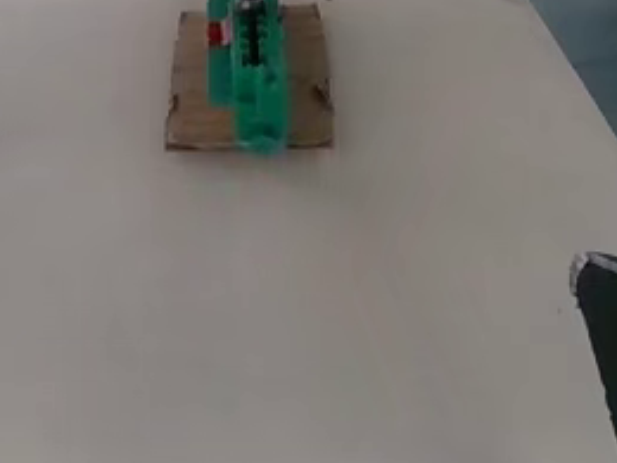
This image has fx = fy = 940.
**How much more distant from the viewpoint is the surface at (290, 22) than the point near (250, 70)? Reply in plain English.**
Relative to the camera, the surface at (290, 22) is deeper than the point near (250, 70) by 1.1 inches.

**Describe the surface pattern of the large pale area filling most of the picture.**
Plain, with no obvious pattern

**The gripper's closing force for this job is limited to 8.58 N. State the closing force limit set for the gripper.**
8.58 N

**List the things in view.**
Pale tabletop, brown square board, green object with red and black parts, dark object at the right edge

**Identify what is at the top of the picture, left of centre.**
It is a green object with red and black parts, on a flat brown square that looks like cardboard or wood.

